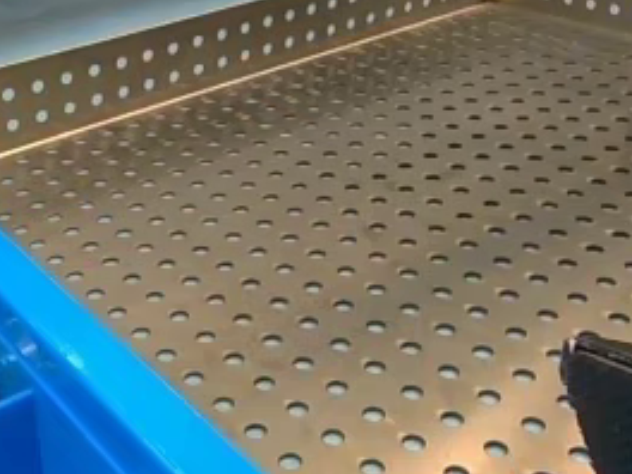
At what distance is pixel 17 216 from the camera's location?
1.263ft

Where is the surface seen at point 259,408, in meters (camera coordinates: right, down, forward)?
(-0.017, 0.051, 0.281)

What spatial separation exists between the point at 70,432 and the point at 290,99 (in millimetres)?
333

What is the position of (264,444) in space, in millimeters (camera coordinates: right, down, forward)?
(-15, 58, 267)

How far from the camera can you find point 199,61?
510 mm

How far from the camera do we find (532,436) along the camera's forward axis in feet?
0.905

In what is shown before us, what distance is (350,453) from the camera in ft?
0.872

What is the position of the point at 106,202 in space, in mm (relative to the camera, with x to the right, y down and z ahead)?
(-89, -15, 398)

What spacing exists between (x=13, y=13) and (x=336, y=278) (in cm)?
36.3

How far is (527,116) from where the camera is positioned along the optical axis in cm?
48.7

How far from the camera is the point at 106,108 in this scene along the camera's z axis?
18.80 inches

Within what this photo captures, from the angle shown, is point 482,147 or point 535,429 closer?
point 535,429

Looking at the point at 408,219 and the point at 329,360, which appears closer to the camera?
the point at 329,360

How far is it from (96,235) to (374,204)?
11.4cm

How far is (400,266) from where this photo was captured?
35.5 cm

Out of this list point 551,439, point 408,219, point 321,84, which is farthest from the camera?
point 321,84

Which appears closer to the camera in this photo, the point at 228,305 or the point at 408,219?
the point at 228,305

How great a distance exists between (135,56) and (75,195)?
10.5cm

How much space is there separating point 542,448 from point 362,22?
36.9 centimetres

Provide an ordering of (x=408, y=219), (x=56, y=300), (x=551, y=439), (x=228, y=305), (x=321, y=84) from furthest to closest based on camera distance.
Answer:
(x=321, y=84)
(x=408, y=219)
(x=228, y=305)
(x=551, y=439)
(x=56, y=300)

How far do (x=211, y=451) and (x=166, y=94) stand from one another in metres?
0.355

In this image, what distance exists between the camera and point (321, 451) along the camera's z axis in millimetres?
266

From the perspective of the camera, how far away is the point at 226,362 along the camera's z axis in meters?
0.305
